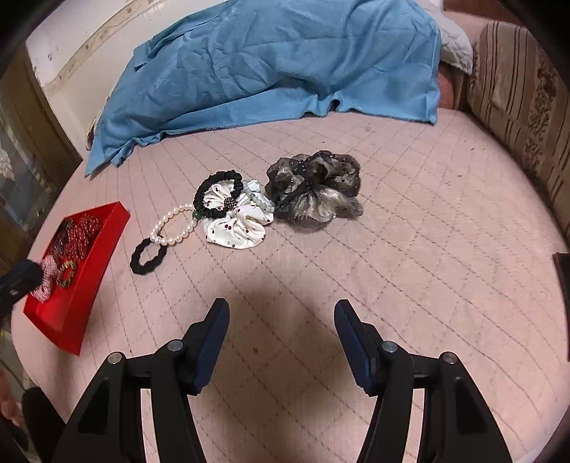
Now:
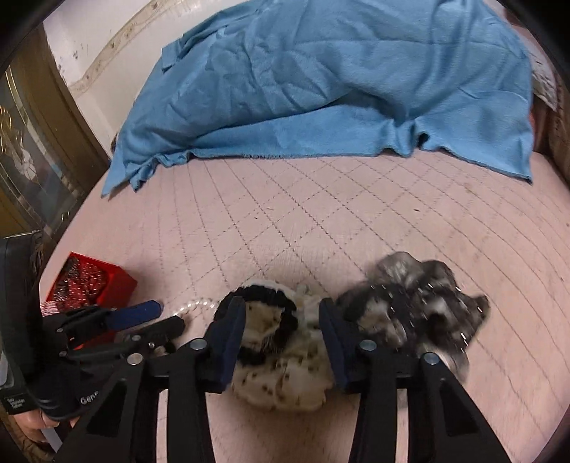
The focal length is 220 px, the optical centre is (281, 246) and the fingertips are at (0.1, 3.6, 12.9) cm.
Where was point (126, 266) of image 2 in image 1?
[122, 203]
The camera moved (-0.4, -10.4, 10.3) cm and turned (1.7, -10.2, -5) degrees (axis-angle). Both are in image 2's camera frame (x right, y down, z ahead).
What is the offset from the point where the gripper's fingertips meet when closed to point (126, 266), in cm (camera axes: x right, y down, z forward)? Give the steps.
In image 1: (122, 203)
Lens distortion: too large to triangulate
Depth by eye ≈ 25.5 cm
Right of the camera ≈ -22.1 cm
Down from the camera ≈ 2.9 cm
From the fingertips = (right, down, depth) - fingertips = (-22.1, 2.9, 25.5) - (0.1, 3.6, 12.9) = (-22.2, -0.7, 12.6) cm
Would closing now pinch that exact spot? no
